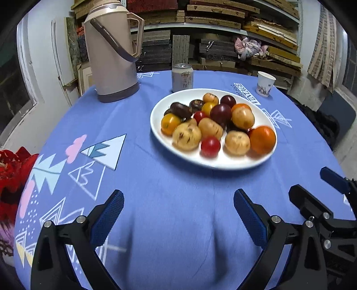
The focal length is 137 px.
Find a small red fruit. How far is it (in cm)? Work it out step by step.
Pixel: (210, 146)
Endpoints: (209, 158), (211, 136)
Size in the image = √((211 - 209)² + (158 - 136)²) = 22 px
Physical size ≈ 3.6 cm
Depth = focal length · physical size / size in the image = 137 · 3.6 / 22 = 22.4 cm
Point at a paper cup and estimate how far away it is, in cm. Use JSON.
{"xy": [265, 83], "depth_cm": 37.7}
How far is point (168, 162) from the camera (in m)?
0.225
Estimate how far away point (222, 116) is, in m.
0.233
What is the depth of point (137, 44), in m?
0.320
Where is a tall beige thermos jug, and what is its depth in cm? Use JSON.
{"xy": [111, 56], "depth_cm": 28.5}
